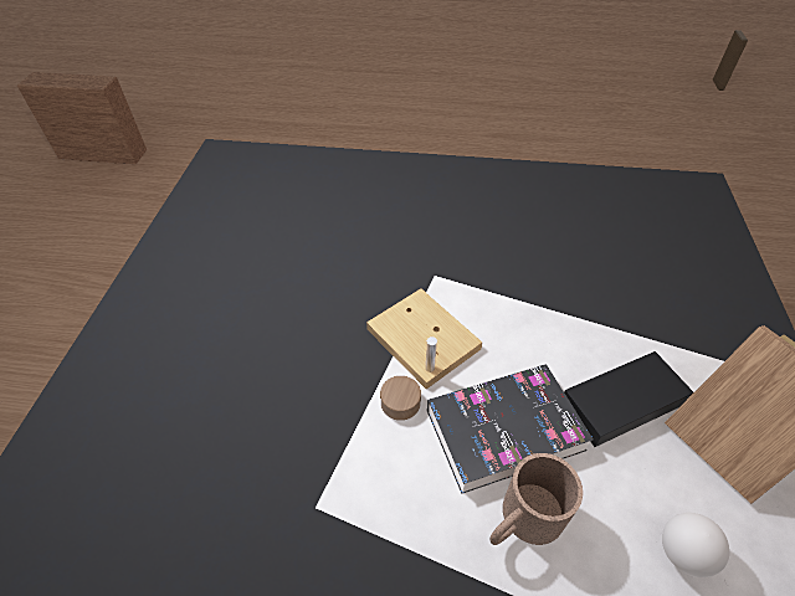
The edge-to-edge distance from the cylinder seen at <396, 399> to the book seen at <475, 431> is 1 centimeter.
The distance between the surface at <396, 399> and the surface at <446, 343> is 13 centimeters.
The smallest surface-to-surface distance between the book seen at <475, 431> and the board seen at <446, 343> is 3 centimeters.
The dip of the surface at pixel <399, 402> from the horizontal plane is 1°.
